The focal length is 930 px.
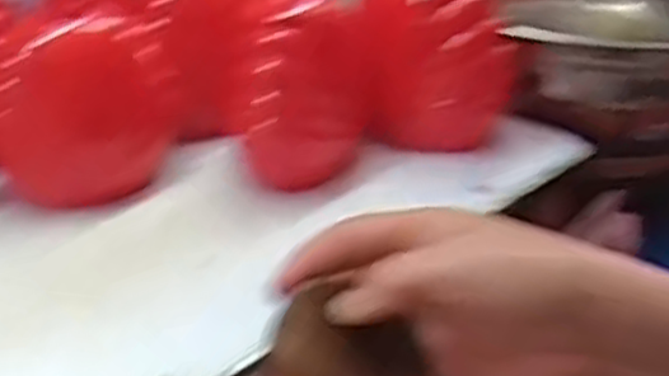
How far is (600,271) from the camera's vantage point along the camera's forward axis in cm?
35.7

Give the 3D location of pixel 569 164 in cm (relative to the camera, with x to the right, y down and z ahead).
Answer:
(17.1, -1.7, 70.5)

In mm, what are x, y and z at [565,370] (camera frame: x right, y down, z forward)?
(89, 71, 370)

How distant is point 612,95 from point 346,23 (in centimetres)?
25.8

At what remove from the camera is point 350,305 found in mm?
383

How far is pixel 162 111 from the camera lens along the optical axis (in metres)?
0.670

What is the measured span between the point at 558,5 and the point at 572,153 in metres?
0.409

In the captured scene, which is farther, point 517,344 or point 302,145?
point 302,145

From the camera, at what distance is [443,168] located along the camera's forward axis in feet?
2.297

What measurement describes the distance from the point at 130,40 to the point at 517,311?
15.00 inches

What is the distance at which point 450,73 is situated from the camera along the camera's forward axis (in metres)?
0.725

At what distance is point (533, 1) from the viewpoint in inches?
42.98

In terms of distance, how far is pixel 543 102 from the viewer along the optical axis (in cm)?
76.2

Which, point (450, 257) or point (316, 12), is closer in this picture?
point (450, 257)

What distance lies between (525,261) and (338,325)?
0.266 feet

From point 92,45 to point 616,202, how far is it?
1.464 feet

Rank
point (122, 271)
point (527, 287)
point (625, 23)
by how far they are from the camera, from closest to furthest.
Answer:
1. point (527, 287)
2. point (122, 271)
3. point (625, 23)

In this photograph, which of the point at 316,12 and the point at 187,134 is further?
the point at 187,134

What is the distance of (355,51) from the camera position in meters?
0.639

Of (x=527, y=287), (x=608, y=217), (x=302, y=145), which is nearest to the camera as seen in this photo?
(x=527, y=287)

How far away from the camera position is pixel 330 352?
15.04 inches

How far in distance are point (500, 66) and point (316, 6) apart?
0.193 m

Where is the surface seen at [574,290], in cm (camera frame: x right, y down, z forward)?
(8.8, 3.8, 35.5)
